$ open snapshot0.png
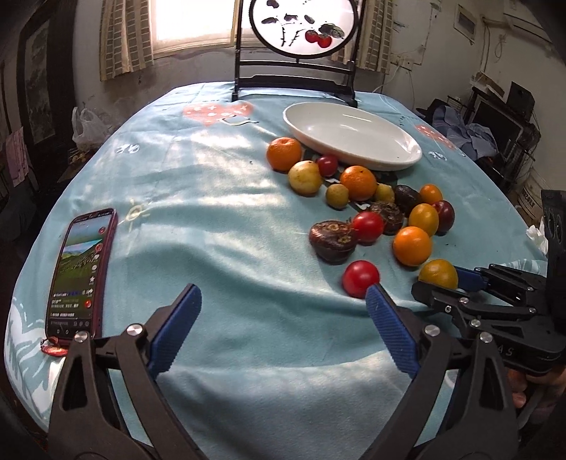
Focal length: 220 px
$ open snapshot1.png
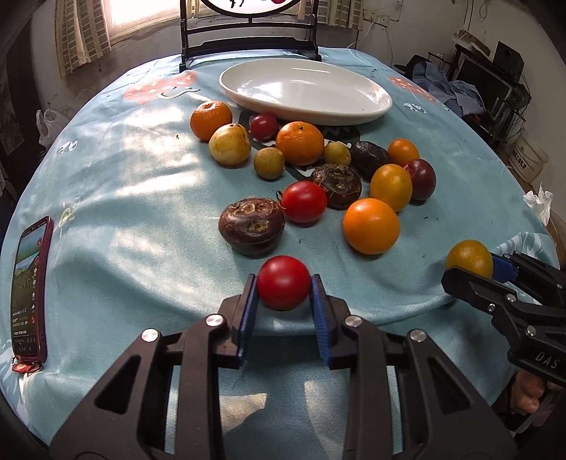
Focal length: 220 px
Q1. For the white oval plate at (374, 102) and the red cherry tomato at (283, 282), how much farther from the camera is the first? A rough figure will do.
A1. 17 cm

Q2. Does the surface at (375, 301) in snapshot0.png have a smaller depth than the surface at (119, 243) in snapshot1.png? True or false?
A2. true

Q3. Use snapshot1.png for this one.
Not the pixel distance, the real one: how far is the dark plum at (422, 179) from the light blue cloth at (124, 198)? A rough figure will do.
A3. 27 cm

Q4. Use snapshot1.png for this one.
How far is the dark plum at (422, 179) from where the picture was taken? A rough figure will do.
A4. 16 cm

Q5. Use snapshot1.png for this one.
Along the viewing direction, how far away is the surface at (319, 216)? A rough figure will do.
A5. 15 cm

